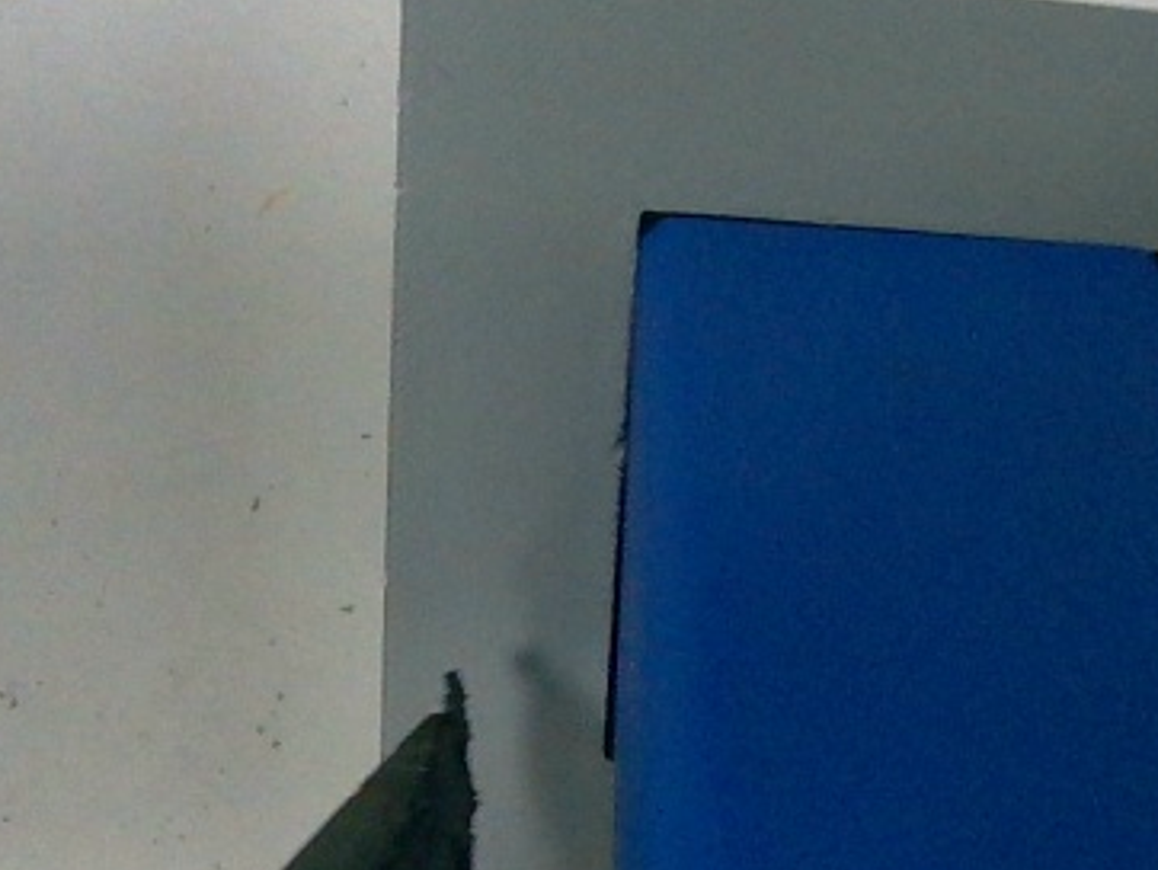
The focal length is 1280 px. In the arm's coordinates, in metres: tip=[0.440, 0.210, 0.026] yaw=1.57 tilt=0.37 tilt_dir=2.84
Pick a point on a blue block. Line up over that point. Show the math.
Blue block: pixel (1095, 833)
Where the gripper would land: (796, 726)
Error right in the picture ~ 0.004 m
Error up in the picture ~ 0.013 m (measured in the arm's xy plane; from this camera angle, the point appears below the landing spot)
Picture right, in the arm's axes = (cos(yaw), sin(yaw)) = (cos(1.57), sin(1.57)) = (0.001, 1.000)
Picture up, in the arm's axes = (-sin(yaw), cos(yaw)) = (-1.000, 0.001)
Move = error right * picture right + error up * picture up = 0.004 * (0.001, 1.000) + 0.013 * (-1.000, 0.001) = (-0.013, 0.004) m
Goal = tip + move = (0.440, 0.210) + (-0.013, 0.004) = (0.427, 0.214) m
Length of the move = sqrt((-0.013)**2 + 0.004**2) = 0.014 m
Lined up to begin with (within 0.02 m)? 0.014 < 0.02, so yes
